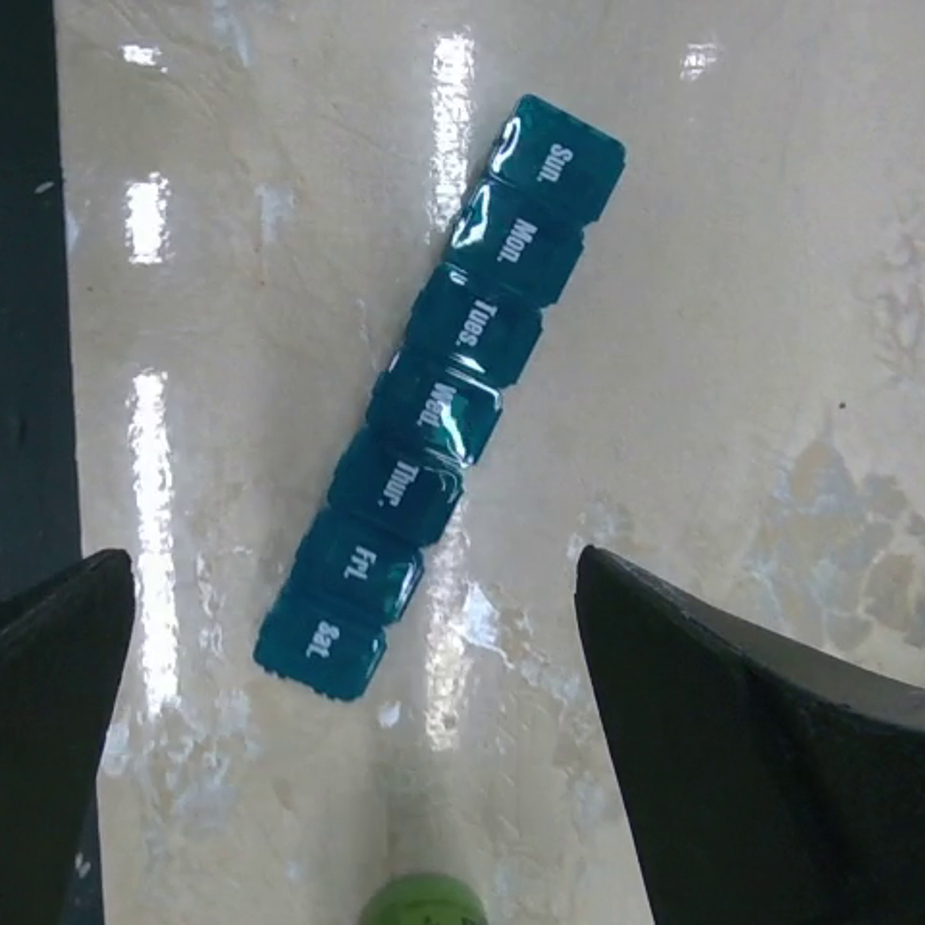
**Question:** The gripper must shift which way to line up with the green bottle, left or right?
**Answer:** right

